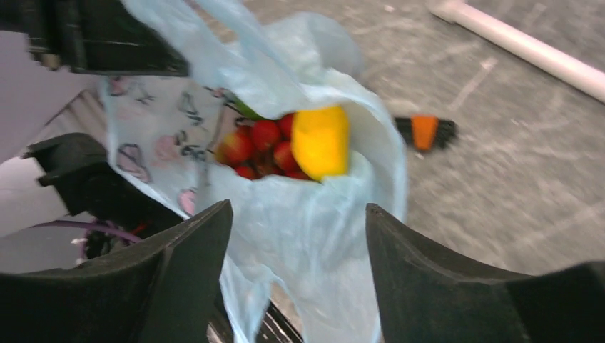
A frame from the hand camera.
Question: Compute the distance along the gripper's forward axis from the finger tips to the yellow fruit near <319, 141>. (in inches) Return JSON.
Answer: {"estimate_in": 5.1}

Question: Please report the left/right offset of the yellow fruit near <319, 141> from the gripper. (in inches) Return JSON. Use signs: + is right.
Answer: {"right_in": 0.6}

